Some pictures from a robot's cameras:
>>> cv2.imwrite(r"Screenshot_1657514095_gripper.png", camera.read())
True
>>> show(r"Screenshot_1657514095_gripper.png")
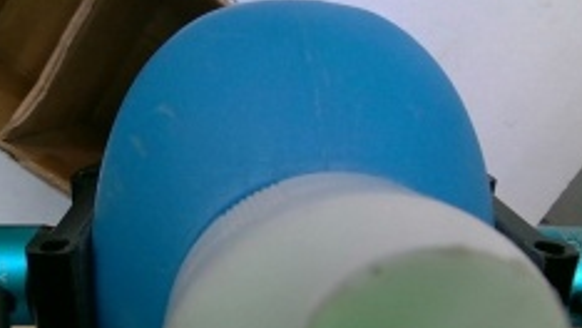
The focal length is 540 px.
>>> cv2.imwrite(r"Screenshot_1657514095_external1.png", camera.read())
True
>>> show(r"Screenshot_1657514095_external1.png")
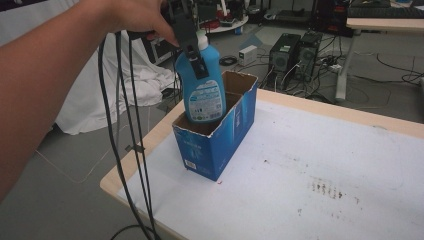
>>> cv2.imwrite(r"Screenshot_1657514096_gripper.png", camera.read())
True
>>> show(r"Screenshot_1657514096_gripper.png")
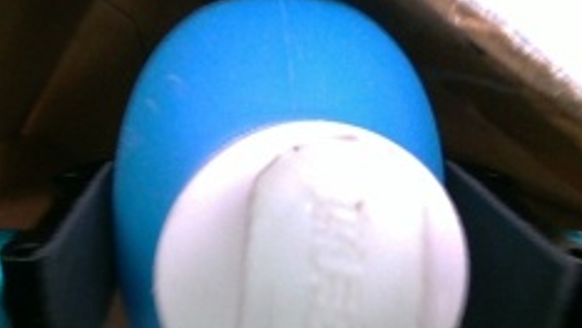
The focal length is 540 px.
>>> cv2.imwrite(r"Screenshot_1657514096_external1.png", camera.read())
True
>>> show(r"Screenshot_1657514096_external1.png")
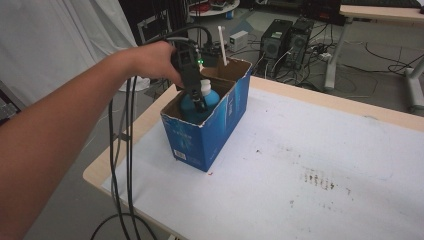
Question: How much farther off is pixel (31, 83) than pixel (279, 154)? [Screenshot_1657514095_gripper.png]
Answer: Roughly 26.5cm.

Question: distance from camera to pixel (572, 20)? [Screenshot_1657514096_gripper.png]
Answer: About 26.0cm from the camera.

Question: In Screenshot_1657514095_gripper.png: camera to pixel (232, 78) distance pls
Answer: 8.2cm or so.

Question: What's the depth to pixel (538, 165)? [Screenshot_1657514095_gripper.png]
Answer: That's 39.5cm.

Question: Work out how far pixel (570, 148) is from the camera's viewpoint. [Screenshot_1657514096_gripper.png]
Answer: It's about 10.4cm away.

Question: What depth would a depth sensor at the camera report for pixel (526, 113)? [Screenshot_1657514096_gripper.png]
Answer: Maybe 10.2cm.

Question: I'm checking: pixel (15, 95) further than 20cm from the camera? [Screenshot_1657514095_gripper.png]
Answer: Yep.

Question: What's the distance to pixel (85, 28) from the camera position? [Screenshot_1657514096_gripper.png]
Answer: 22.6cm, roughly.

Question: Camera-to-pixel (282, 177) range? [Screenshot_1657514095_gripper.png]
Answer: 7.5cm, roughly.

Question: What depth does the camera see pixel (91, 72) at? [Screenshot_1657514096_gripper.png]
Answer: Pixel (91, 72) sits about 23.0cm away.

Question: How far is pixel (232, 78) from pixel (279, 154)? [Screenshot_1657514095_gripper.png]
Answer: ~1.5cm

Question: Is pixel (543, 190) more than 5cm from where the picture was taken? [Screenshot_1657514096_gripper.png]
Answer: Yep.

